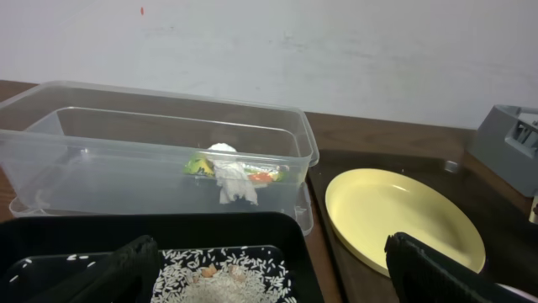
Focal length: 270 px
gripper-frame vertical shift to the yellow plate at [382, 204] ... 6.0 inches down
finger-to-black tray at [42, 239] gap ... 9.8 inches
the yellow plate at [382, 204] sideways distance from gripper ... 5.9 inches to the right
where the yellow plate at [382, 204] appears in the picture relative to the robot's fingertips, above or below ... above
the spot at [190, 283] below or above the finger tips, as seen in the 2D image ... below
